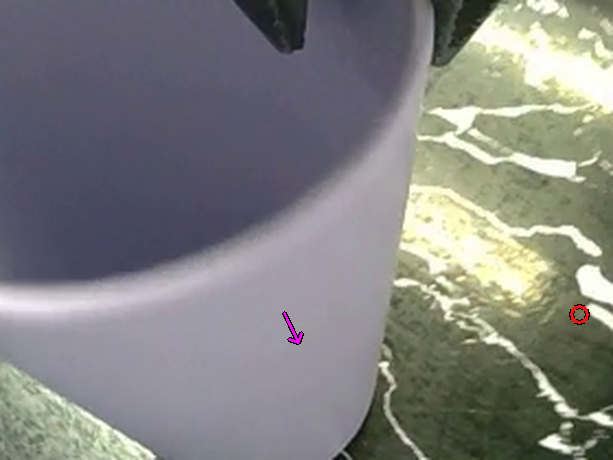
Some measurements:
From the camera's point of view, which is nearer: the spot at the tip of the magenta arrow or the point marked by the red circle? The spot at the tip of the magenta arrow is nearer the lens.
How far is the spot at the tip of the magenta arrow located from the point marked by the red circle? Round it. The distance is about 12 cm.
